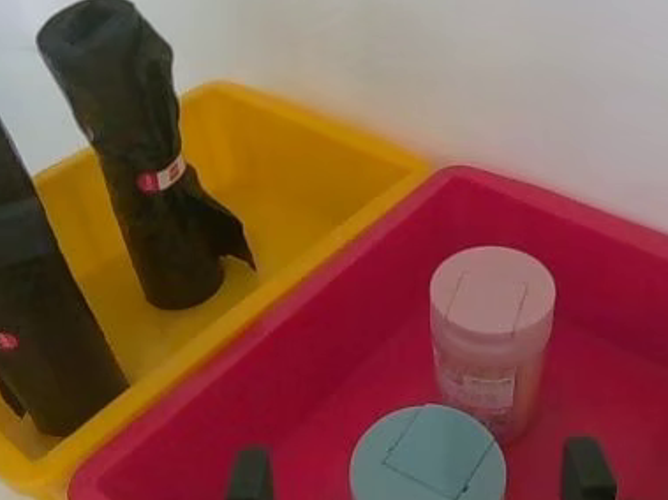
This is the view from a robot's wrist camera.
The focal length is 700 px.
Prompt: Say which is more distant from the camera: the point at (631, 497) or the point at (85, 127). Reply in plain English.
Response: The point at (85, 127) is farther.

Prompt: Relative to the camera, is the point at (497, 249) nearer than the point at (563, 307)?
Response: Yep.

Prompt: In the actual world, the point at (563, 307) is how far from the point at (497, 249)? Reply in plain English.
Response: Best guess: 8.5 cm.

